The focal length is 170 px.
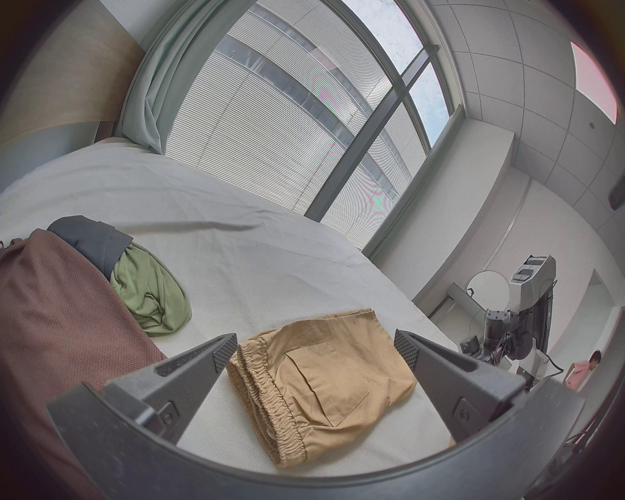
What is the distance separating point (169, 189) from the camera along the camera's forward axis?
1.413 ft

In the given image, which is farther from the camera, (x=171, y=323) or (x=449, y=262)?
(x=449, y=262)

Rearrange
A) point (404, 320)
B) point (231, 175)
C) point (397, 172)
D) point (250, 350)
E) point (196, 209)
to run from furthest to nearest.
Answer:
1. point (397, 172)
2. point (231, 175)
3. point (404, 320)
4. point (196, 209)
5. point (250, 350)

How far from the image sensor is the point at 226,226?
477 millimetres

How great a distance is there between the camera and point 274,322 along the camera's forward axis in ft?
0.972

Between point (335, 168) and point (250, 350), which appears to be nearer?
point (250, 350)

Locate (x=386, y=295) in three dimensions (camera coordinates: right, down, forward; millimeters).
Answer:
(394, 240, 835)

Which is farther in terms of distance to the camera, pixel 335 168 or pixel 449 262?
pixel 449 262

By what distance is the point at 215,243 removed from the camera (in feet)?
1.251

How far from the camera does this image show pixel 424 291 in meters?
1.932

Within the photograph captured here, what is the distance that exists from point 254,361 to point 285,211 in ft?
3.454

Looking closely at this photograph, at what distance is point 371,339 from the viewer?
0.406m

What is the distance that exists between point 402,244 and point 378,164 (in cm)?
104.9

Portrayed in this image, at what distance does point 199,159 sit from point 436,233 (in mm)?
2388

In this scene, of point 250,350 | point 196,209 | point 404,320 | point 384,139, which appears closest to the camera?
point 250,350

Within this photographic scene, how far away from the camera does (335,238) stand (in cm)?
133.9

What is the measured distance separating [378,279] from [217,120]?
54.89 inches

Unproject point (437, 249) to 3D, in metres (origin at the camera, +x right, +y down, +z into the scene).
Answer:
(1.480, -0.004, 1.715)

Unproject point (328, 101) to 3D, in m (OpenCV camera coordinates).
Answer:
(0.125, -1.136, 1.021)

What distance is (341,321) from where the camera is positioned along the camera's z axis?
0.392m

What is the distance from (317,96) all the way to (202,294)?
1410 mm

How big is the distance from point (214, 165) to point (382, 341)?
1.255 meters

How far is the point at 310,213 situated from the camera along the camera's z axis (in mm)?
1564
